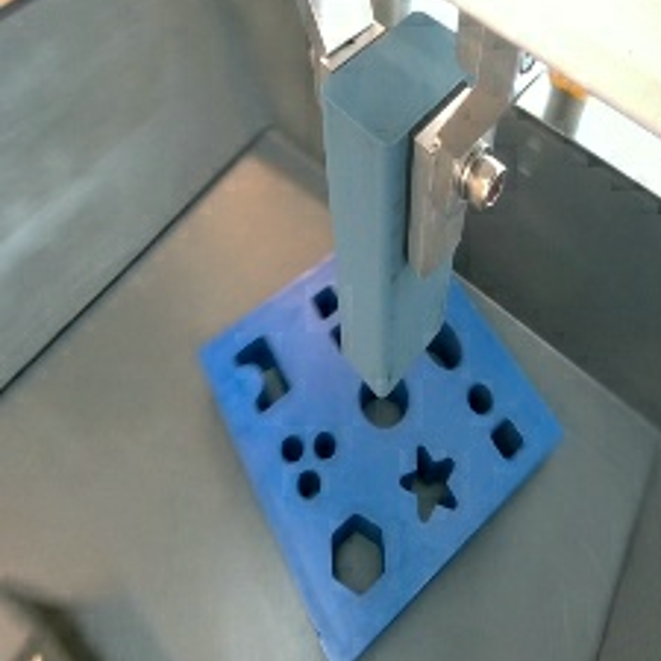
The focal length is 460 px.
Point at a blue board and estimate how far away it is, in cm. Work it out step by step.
Location: (365, 497)
Edge pixels: (264, 514), (502, 347)
Size in the image = √((502 − 264)² + (514 − 347)²) = 291 px
True size ≈ 22.8 cm
Depth = focal length × true size ÷ size in the image = 460 × 22.8 ÷ 291 = 36.0 cm
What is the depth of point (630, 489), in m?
0.413
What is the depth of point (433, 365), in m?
0.403
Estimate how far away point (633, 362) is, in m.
0.423
